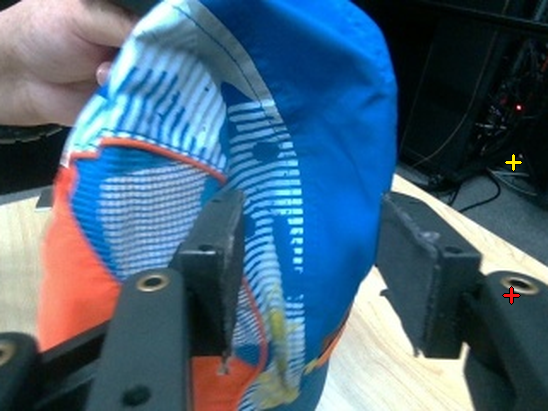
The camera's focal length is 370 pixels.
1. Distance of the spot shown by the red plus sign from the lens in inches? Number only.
2.4
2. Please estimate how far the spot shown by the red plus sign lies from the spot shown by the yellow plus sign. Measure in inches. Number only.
88.0
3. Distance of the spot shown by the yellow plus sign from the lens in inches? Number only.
75.8
